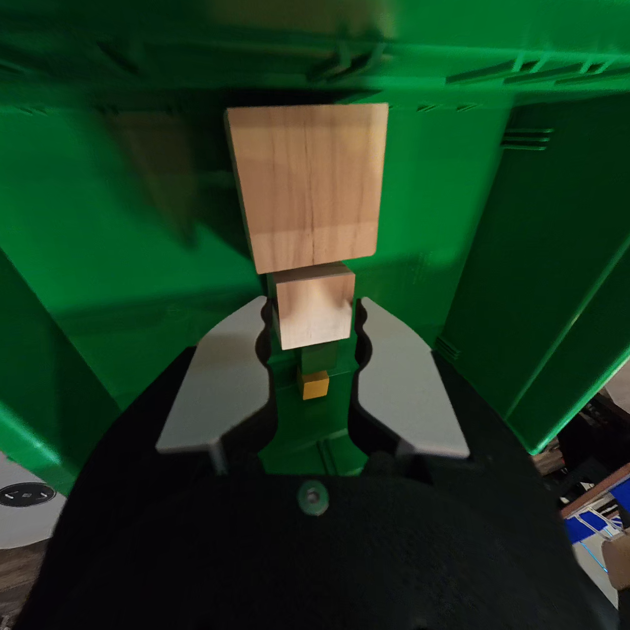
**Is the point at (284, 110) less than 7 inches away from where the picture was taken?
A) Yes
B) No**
A

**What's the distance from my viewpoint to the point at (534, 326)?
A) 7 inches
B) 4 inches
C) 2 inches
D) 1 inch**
A

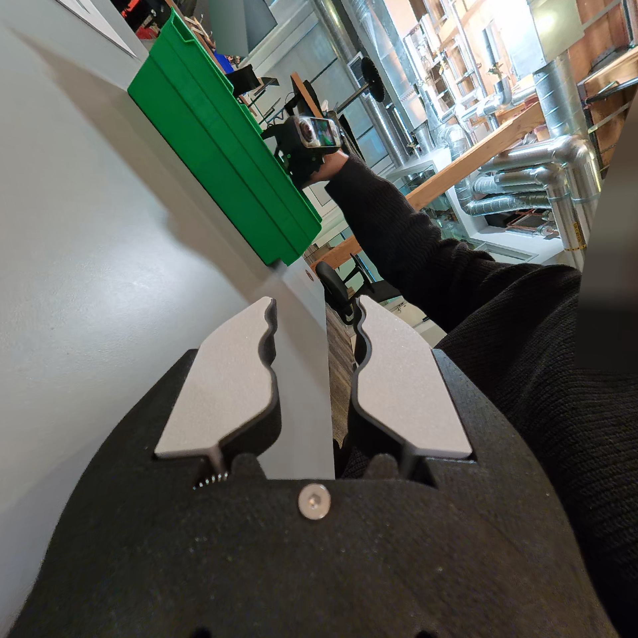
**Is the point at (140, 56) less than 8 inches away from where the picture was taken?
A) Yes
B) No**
B

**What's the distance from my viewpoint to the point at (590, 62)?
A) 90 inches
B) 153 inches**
A

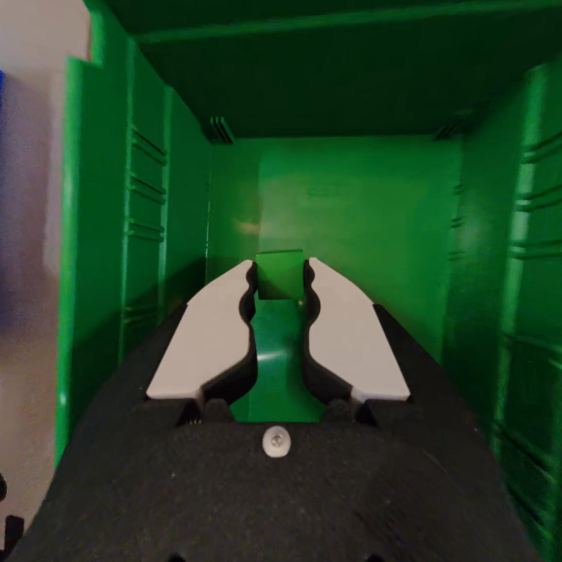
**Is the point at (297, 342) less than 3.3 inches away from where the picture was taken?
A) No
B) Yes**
A

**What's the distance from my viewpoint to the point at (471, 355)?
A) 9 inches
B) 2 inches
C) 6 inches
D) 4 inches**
C

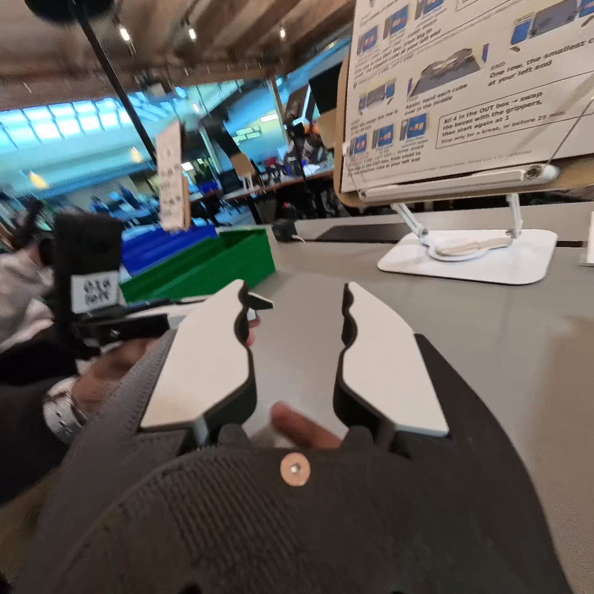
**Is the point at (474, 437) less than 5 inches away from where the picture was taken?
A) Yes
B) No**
A

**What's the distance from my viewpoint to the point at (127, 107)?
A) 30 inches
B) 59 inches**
B

